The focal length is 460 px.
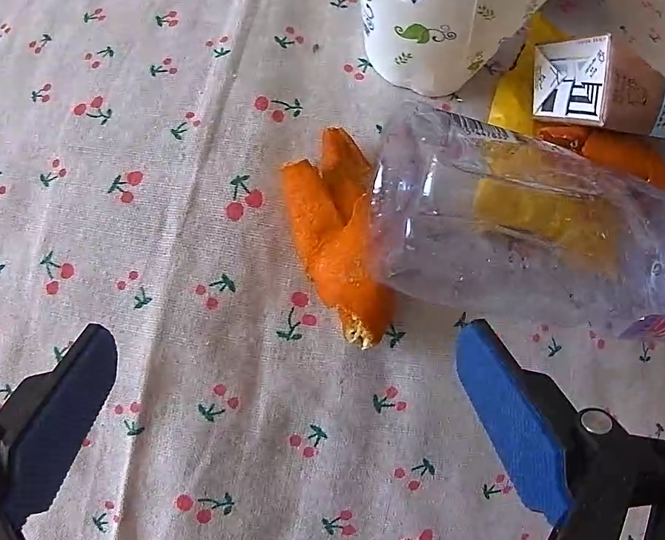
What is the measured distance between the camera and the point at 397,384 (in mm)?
159

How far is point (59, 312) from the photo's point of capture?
0.146 meters

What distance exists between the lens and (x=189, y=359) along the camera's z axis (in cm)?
14.9

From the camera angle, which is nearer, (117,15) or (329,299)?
(329,299)

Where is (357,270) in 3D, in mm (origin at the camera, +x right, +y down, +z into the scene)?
(8, 0, 142)

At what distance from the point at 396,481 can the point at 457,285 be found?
7.7cm

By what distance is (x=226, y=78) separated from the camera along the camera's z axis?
0.172m

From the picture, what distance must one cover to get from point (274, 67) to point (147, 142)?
62 millimetres

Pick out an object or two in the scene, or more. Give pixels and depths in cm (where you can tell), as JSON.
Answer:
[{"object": "cherry-print tablecloth", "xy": [36, 130], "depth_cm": 15.9}, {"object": "empty clear plastic bottle", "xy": [540, 227]}, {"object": "orange peel", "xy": [337, 227], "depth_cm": 15.1}, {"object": "small drink carton", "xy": [637, 94], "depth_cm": 13.1}, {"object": "yellow wrapper", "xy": [506, 86], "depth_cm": 18.0}]

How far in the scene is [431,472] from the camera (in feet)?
0.501

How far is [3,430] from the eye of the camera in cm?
6.4

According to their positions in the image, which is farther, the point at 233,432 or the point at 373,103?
the point at 373,103

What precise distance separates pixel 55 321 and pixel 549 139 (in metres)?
0.200

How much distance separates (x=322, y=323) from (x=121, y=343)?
0.233 ft

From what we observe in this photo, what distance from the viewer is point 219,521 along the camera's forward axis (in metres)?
0.138

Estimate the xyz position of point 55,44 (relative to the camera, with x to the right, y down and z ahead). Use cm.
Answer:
(-13.2, -10.5, 16.9)

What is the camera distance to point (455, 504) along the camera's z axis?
15.1cm
